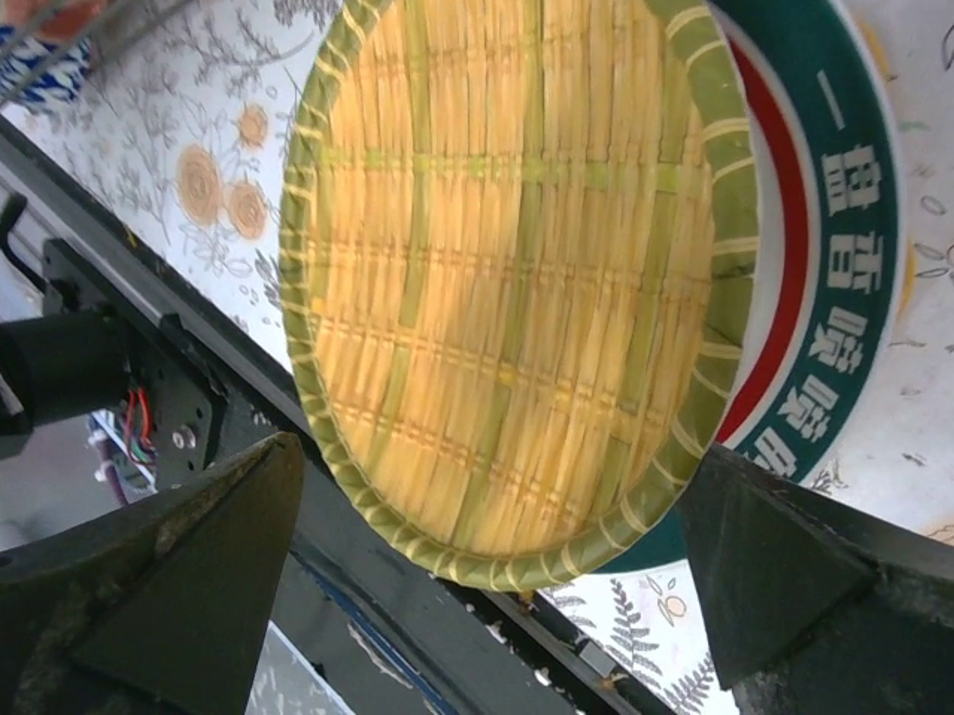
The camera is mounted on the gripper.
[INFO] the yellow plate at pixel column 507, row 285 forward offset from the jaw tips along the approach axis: 5.2 cm
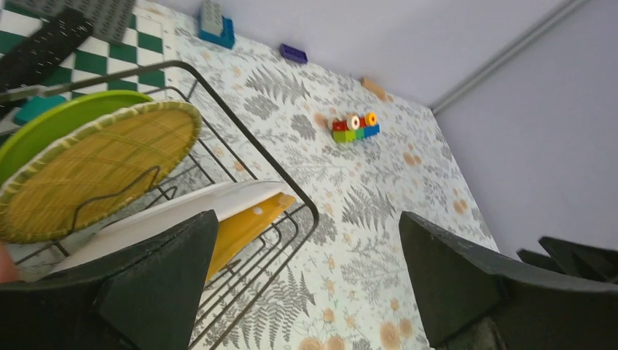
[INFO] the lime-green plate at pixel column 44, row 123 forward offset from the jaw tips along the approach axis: 8.6 cm
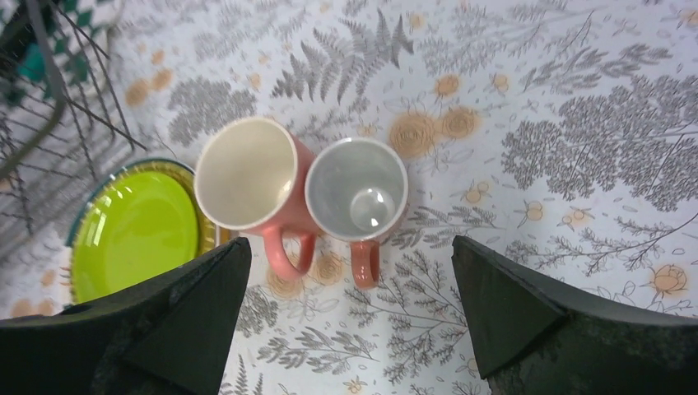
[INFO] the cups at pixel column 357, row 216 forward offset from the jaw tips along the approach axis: 11.3 cm
